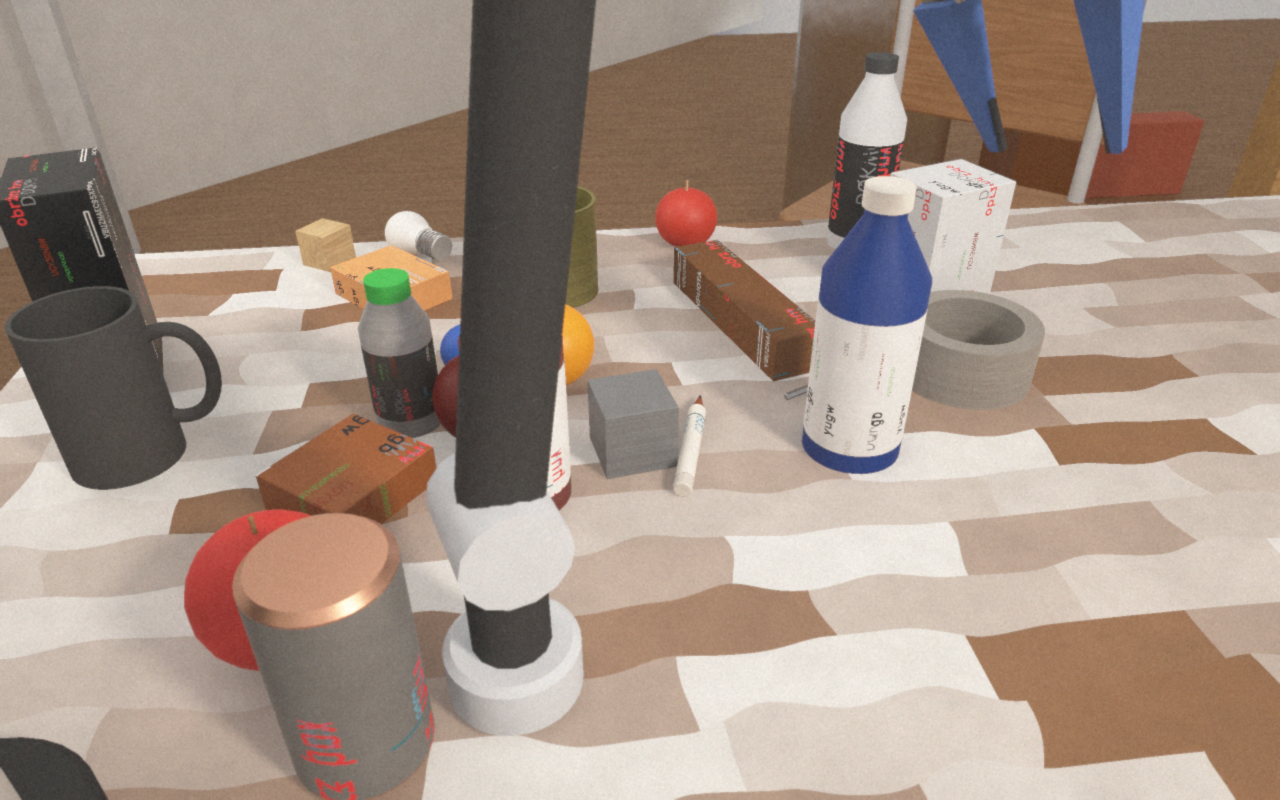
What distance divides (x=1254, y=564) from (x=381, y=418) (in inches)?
22.37

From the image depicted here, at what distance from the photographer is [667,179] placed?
3086mm

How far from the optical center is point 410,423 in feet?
2.10

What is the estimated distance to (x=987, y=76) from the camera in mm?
436

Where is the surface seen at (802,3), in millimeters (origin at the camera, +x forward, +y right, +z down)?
(2384, 430, -1049)

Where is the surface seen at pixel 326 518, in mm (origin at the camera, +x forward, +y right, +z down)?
(391, -136, 51)

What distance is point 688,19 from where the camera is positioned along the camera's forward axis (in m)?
4.80

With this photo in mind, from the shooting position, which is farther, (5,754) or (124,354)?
(124,354)

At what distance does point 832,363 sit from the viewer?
57.7 centimetres

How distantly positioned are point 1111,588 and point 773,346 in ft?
0.94

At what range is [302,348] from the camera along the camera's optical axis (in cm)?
75.6

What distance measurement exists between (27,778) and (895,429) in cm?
50.2

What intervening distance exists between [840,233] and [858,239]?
1.236 ft

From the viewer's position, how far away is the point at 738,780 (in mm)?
420

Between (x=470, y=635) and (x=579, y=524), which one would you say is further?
(x=579, y=524)

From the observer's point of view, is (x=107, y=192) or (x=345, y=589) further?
(x=107, y=192)

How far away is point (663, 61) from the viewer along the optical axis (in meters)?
4.50
